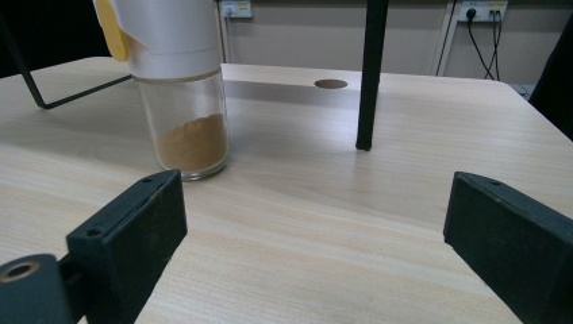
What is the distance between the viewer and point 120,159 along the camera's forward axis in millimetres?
291

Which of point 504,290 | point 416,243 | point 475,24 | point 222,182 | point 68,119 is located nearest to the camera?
point 504,290

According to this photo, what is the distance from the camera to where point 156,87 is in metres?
0.219

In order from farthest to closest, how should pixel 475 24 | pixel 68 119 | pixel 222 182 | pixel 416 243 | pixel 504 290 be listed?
1. pixel 475 24
2. pixel 68 119
3. pixel 222 182
4. pixel 416 243
5. pixel 504 290

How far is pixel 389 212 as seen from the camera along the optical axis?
8.90 inches

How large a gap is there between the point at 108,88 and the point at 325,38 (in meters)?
1.149

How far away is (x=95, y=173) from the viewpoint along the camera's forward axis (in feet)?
0.889

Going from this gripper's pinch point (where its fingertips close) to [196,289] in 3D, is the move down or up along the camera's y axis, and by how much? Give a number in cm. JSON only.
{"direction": "down", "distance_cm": 6.5}

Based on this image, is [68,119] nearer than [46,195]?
No

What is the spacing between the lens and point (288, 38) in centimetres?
146.0

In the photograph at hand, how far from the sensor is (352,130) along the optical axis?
0.352 metres

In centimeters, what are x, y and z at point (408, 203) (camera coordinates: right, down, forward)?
(9.9, 3.2, 23.6)

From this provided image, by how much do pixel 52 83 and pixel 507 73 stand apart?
1623 millimetres

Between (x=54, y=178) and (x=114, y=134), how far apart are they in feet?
0.298

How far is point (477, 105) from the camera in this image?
42.1 cm

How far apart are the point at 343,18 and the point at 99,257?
58.51 inches

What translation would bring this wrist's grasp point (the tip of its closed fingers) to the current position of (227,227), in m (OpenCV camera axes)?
(-0.051, 0.038, 0.099)

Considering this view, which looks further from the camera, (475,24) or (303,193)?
(475,24)

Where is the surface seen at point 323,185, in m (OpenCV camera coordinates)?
(0.033, 0.019, 0.256)

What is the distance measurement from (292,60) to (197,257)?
1456 mm

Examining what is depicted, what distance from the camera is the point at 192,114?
0.767ft

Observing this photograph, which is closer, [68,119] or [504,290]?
[504,290]

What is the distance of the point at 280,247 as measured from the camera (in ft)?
0.643

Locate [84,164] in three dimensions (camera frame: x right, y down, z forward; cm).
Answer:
(-19.6, 0.1, 28.4)

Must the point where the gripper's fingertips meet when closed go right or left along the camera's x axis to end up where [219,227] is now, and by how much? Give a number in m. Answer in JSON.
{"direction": "left", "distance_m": 0.057}

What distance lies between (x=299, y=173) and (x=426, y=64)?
134.0 centimetres

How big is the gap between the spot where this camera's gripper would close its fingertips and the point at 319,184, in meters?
0.147
